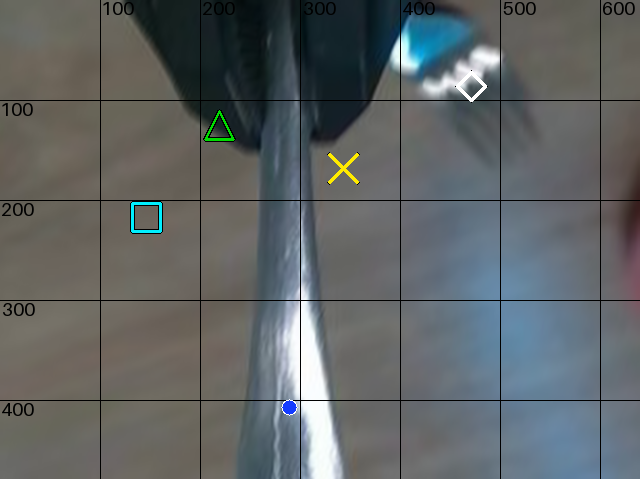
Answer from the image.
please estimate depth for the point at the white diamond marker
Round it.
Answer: The depth of the point at the white diamond marker is 9 inches.
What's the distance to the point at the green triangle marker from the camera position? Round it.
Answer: The camera sees the point at the green triangle marker at a depth of 4 inches.
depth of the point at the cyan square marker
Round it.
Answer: Seen from the camera, the point at the cyan square marker lies at a depth of 10 inches.
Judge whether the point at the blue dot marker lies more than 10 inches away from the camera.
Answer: No
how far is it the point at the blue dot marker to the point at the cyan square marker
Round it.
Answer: The point at the blue dot marker and the point at the cyan square marker are 6 inches apart.
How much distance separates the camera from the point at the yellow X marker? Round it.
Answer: The point at the yellow X marker lies at roughly 10 inches from the camera.
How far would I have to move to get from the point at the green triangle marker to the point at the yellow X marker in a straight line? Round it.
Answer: The direct distance between the point at the green triangle marker and the point at the yellow X marker works out to 6 inches.
